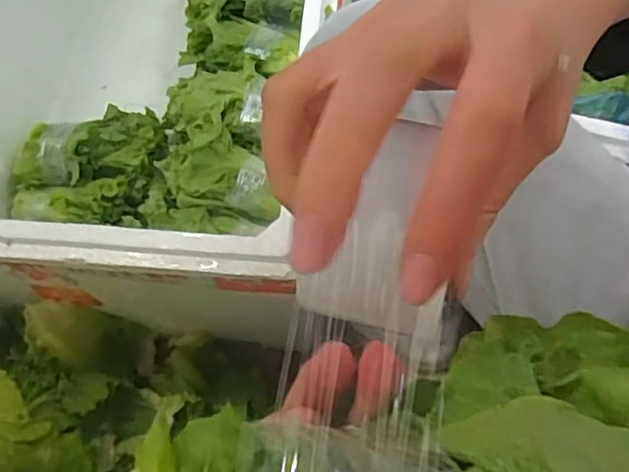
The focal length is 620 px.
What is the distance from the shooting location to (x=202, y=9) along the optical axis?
0.83 meters

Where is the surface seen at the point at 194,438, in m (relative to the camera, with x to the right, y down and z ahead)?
(-0.027, 0.046, 0.147)

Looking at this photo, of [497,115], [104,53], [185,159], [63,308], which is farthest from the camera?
[104,53]

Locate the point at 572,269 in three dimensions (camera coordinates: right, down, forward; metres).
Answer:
(0.171, 0.021, 0.419)

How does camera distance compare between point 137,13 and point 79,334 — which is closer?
point 79,334

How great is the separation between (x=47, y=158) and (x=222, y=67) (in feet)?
0.82

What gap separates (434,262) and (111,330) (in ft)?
1.94

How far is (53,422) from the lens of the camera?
24.94 inches

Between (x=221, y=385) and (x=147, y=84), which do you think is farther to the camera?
(x=147, y=84)

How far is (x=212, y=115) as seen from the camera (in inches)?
29.46

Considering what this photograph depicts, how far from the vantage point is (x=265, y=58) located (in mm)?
824

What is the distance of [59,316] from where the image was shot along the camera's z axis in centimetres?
62.1

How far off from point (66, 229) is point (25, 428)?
216 mm

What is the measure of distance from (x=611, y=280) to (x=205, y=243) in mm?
295

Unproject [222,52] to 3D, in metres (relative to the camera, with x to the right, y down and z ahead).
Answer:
(-0.124, -0.247, 0.815)

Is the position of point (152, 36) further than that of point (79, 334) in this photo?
Yes

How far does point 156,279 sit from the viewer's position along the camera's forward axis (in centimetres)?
52.6

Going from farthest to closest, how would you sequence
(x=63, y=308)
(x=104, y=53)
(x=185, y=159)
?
(x=104, y=53), (x=185, y=159), (x=63, y=308)

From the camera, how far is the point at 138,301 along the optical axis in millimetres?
602

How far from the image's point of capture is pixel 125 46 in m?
0.91

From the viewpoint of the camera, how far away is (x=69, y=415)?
64.7cm

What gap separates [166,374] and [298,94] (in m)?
0.59

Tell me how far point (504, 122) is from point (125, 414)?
0.64m
